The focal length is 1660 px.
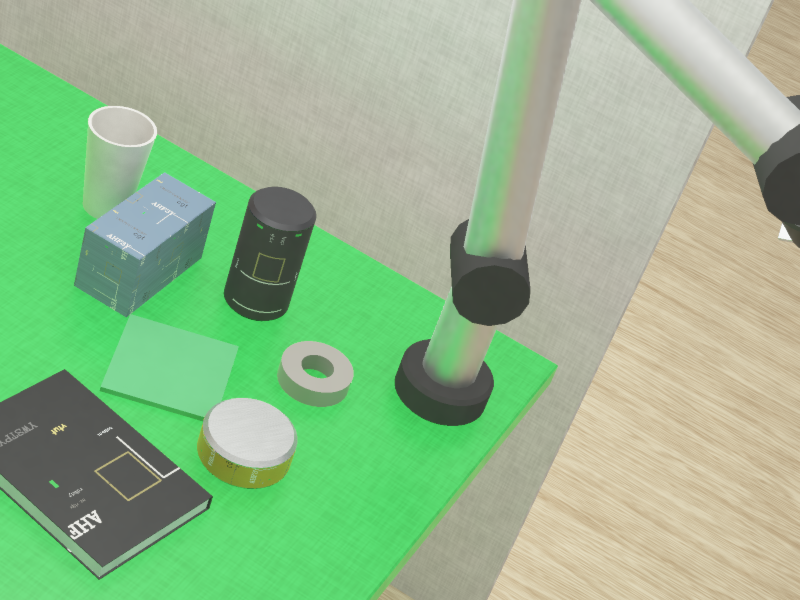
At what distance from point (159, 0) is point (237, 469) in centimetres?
76.5

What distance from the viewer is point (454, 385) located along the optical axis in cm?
157.4

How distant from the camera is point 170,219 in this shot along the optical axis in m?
1.589

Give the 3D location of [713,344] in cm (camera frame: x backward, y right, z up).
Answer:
(-289.4, 54.5, -7.7)

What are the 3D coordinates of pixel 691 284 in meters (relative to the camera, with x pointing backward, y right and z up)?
(-3.015, 0.528, 0.028)

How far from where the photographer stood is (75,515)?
1.354 meters

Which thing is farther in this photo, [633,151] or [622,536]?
[622,536]

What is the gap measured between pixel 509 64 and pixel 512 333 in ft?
2.136

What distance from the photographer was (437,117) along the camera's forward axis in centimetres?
187.9

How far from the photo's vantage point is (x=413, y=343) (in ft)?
5.465

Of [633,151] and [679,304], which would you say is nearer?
[633,151]

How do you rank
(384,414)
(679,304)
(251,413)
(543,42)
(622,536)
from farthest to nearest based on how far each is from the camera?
(679,304), (622,536), (384,414), (251,413), (543,42)

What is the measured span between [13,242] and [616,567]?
1.145 m

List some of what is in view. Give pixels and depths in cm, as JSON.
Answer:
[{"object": "cup", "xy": [115, 156], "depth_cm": 161.7}, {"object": "book", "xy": [90, 475], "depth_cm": 139.2}]

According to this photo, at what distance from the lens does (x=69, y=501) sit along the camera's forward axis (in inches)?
53.70

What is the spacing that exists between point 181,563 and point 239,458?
4.29 inches

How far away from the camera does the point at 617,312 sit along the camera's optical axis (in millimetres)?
1886

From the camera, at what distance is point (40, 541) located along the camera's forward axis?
4.416 ft
